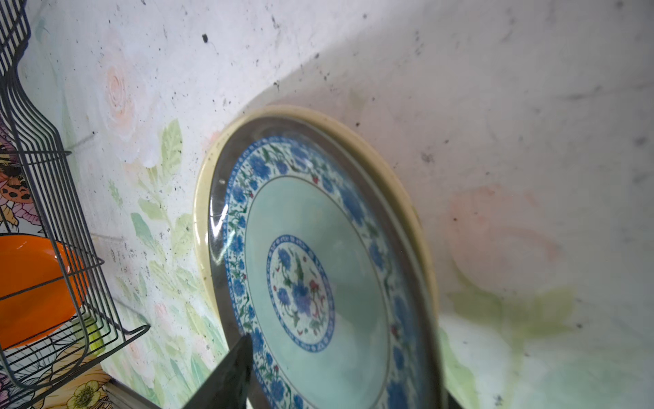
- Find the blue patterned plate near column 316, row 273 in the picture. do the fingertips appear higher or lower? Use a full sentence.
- The fingertips are lower in the picture.
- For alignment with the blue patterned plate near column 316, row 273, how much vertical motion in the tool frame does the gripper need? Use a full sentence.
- Measured in the wrist cam image, the blue patterned plate's vertical distance from the end effector's aim line is 0.7 cm up.
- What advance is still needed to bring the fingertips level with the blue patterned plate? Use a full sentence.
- The remaining forward travel before the fingers are even with the blue patterned plate is 3.5 cm.
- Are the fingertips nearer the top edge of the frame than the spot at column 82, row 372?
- Yes.
